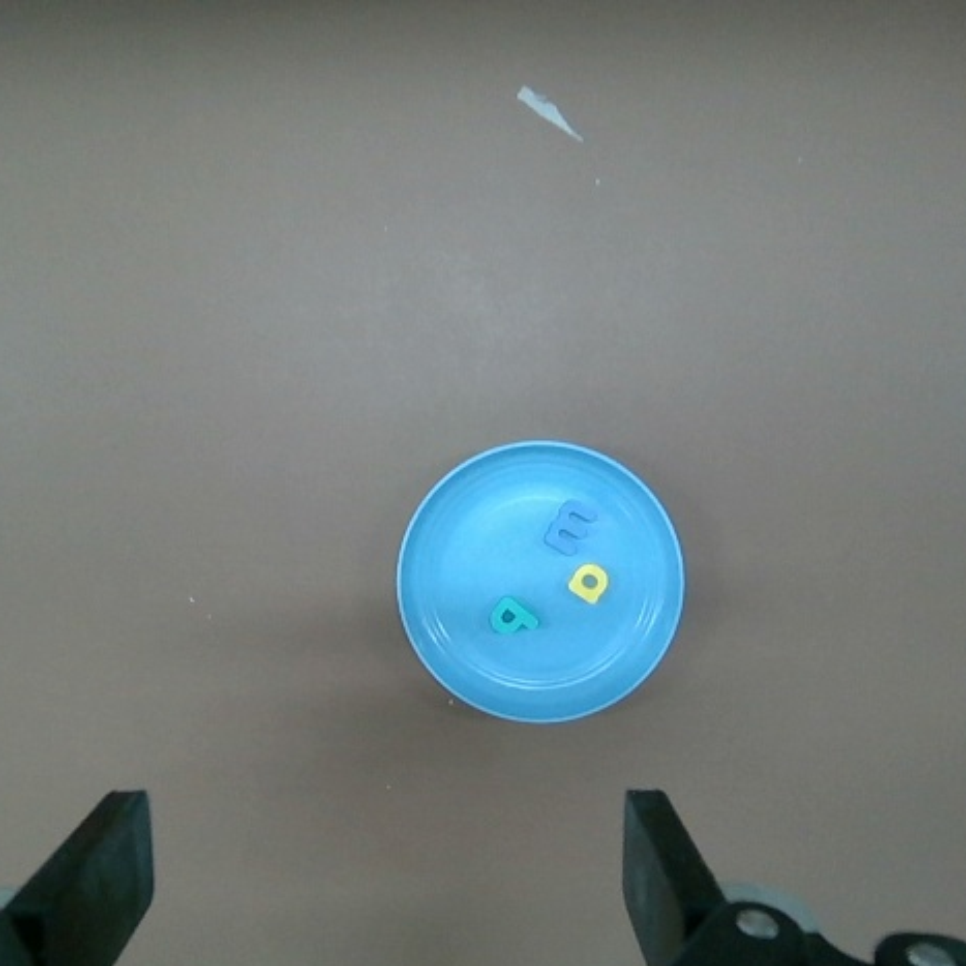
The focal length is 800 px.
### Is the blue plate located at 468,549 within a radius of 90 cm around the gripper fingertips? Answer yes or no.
Yes.

